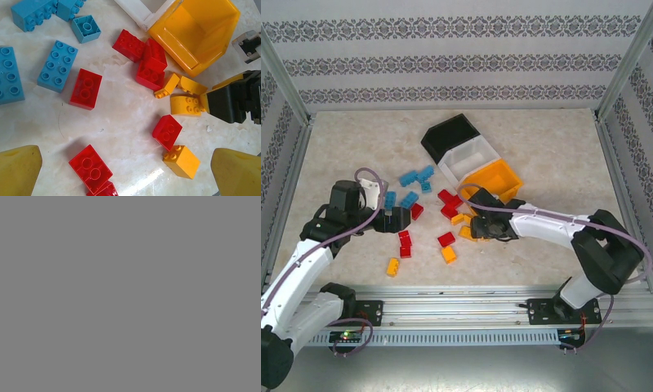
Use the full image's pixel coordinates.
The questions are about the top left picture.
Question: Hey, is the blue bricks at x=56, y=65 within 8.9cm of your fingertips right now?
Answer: No

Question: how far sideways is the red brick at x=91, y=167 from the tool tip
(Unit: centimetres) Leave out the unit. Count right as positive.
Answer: -4.2

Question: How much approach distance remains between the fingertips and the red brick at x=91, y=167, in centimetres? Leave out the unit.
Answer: 7.5

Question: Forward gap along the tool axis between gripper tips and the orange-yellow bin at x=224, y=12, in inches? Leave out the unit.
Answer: 13.1

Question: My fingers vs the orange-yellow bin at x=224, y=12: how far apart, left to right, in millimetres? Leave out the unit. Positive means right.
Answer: 208

